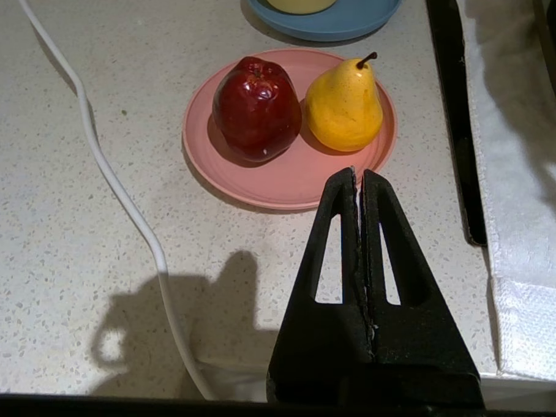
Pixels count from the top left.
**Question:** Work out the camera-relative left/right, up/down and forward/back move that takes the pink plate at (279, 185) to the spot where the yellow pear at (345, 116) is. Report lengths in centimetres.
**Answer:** Right: 5.7 cm, up: 5.8 cm and back: 1.9 cm.

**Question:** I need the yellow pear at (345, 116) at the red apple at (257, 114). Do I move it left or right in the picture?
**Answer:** Left.

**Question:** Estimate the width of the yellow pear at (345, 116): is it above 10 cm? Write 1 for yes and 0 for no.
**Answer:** 0

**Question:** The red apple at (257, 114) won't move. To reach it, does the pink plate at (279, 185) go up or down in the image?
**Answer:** Up.

